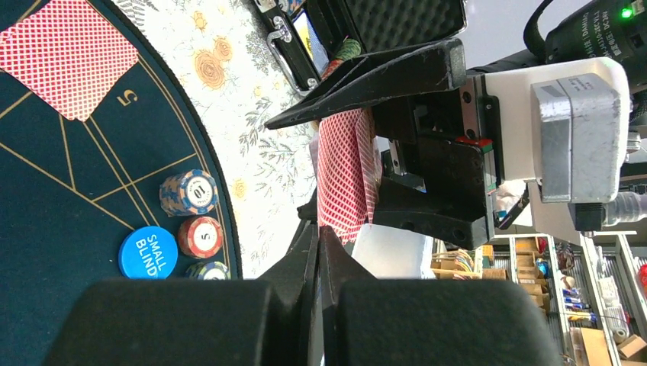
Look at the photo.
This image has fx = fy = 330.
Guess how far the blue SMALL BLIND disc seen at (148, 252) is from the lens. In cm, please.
27.8cm
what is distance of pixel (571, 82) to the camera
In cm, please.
12.6cm
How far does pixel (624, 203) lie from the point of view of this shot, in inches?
5.0in
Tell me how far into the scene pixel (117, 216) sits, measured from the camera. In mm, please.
266mm
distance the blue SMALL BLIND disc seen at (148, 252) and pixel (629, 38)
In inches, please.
13.5in
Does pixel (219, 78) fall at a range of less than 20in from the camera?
yes
